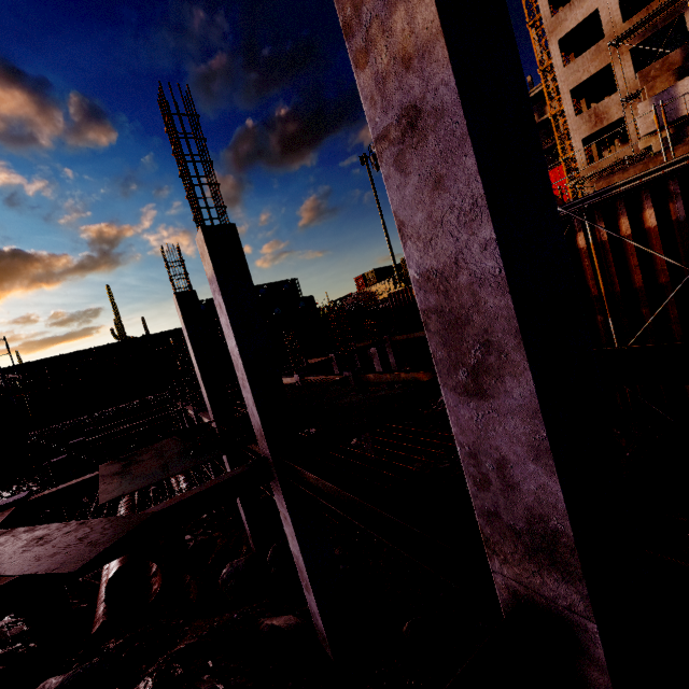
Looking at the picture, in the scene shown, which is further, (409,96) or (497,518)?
(497,518)

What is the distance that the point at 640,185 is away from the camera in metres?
8.23

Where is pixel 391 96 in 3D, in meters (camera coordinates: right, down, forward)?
(0.25, -1.34, 1.86)

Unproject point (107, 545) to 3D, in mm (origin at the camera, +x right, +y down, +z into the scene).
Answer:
(-3066, 2593, 4449)

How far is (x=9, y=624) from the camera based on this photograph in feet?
28.9

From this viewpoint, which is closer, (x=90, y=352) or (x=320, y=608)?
(x=320, y=608)

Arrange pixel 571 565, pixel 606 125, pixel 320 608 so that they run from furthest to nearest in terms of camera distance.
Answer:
pixel 606 125 > pixel 320 608 > pixel 571 565

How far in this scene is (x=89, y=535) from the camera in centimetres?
493

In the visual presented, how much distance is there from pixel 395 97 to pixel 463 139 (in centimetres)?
52

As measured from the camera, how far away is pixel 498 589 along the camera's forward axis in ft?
7.20

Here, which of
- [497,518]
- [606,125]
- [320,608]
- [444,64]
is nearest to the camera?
[444,64]

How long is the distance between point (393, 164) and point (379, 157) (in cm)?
13

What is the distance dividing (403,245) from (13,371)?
108ft

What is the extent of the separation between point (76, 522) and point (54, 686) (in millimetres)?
3609

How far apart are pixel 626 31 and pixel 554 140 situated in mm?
35013

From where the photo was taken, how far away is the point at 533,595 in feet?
6.48

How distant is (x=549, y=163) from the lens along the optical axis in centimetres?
5528

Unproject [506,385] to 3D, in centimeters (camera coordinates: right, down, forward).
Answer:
(82, 21, 175)

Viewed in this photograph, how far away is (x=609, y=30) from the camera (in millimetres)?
25141

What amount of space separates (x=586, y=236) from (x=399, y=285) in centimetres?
1932

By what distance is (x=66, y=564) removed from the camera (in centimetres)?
424

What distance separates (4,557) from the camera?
16.5 feet

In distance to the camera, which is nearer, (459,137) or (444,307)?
(459,137)
